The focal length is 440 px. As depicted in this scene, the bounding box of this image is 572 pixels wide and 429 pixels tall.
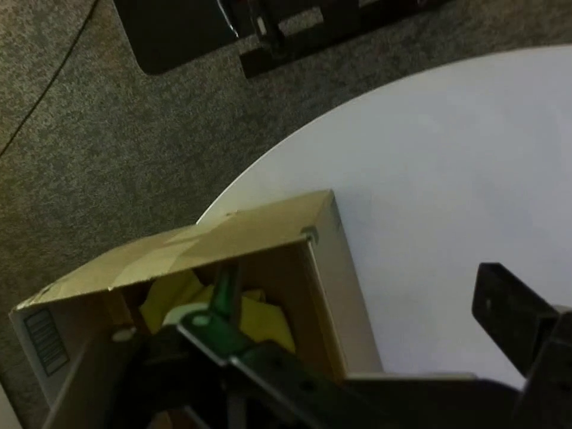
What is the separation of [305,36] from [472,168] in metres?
0.849

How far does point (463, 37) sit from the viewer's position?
4.196 ft

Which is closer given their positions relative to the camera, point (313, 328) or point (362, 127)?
point (362, 127)

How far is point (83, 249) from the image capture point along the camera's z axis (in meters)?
1.692

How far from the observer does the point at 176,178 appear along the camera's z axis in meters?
1.548

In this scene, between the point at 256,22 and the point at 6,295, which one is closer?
the point at 256,22

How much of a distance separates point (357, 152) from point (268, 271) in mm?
235

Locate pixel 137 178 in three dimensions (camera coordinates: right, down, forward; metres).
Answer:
(-0.537, -0.131, 1.577)

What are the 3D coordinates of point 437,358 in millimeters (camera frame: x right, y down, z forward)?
(239, 228, 692)

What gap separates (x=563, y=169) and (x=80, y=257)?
1.638m

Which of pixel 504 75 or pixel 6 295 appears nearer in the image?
pixel 504 75

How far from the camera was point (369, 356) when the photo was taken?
0.602 m

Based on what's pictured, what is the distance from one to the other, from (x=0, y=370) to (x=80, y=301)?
1.771 metres

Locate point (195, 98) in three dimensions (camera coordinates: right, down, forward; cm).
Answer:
(-30.4, -38.9, 146.5)

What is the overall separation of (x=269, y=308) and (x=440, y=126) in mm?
377

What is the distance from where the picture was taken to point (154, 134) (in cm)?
152.3

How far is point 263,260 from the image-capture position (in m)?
0.703

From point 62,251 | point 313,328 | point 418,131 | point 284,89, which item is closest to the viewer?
point 418,131

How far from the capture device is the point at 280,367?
0.090m

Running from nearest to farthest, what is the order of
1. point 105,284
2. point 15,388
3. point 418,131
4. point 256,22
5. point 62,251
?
point 105,284 < point 256,22 < point 418,131 < point 62,251 < point 15,388

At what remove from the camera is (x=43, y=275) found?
1.757 metres

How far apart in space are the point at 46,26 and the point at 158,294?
4.125ft

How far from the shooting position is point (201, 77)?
56.83 inches
